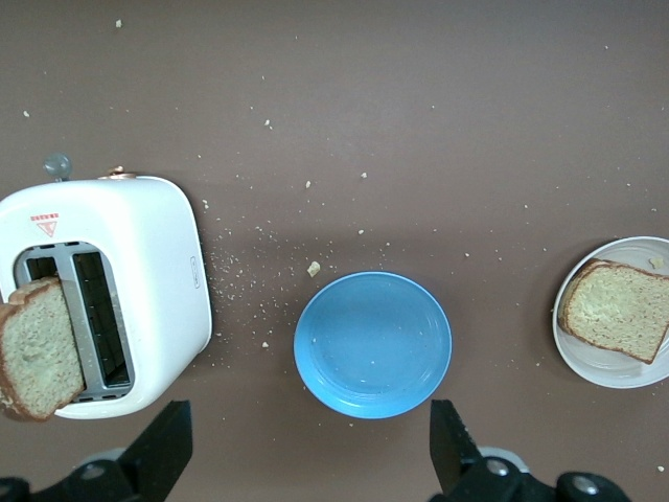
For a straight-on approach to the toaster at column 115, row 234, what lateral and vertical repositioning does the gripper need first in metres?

Needs 0.181 m left and 0.064 m up to point at the toaster.

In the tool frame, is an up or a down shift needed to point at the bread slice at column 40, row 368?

In the gripper's own frame, the vertical direction toward the bread slice at column 40, row 368 is down.

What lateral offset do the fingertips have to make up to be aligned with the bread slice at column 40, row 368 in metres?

It's 0.235 m left.

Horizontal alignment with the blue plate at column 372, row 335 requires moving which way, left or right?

Right!

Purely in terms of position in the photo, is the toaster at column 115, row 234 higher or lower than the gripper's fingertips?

In the photo, the toaster at column 115, row 234 appears higher than the gripper's fingertips.

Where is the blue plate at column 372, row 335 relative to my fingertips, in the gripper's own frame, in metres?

Measured from the fingertips in the gripper frame, the blue plate at column 372, row 335 lies 0.055 m right, 0.072 m down and 0.356 m forward.

